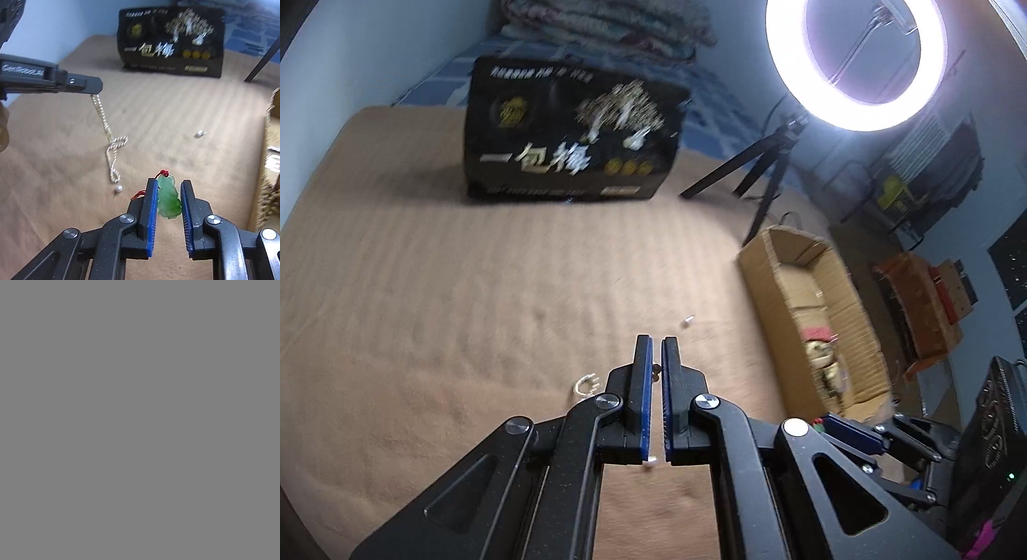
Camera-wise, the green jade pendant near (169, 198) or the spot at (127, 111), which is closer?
the green jade pendant near (169, 198)

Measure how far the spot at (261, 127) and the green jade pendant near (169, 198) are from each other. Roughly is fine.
9 inches

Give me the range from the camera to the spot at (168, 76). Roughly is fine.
15 inches

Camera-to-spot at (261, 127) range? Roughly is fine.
10 inches

